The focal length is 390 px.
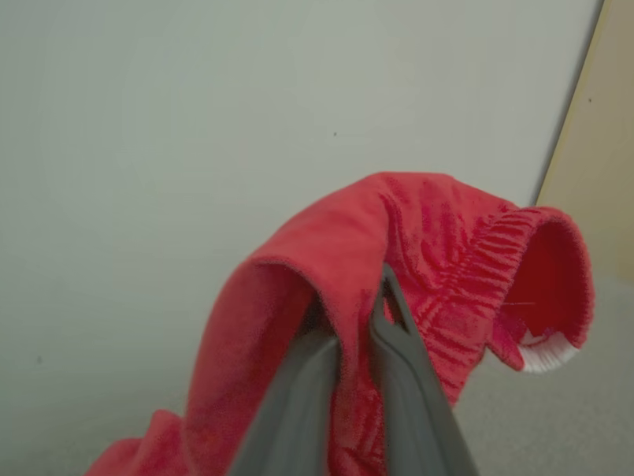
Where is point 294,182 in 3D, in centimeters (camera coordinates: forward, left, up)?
(56.1, 3.2, 7.9)

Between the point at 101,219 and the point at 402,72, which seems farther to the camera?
the point at 402,72

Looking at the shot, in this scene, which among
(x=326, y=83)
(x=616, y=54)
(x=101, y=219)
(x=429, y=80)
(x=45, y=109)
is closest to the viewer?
(x=45, y=109)

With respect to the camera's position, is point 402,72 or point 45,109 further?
point 402,72

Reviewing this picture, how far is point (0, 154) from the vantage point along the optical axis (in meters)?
0.380

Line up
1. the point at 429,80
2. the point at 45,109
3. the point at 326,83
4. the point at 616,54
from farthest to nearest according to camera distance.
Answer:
the point at 616,54 > the point at 429,80 > the point at 326,83 > the point at 45,109

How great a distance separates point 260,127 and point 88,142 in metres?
0.186

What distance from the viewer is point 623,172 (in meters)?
0.763

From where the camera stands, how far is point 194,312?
54.9 cm

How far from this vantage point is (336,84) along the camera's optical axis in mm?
540

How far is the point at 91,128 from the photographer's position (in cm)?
41.1

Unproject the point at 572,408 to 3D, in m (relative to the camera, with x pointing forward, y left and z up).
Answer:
(0.325, -0.235, -0.159)

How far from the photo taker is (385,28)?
55.1 cm

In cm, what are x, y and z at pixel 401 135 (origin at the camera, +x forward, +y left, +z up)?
(63.8, -13.9, 17.2)

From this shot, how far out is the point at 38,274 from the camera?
43.2 cm

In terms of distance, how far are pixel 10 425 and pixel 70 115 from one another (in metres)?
0.364

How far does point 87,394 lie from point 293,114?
443 mm

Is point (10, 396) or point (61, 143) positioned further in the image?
point (10, 396)

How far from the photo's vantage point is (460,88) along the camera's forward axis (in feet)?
2.215

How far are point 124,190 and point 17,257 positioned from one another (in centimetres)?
12.0

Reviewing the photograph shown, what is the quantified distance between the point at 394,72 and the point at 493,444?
0.515 meters

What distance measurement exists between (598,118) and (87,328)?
1.011 m

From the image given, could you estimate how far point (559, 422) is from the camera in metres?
0.308
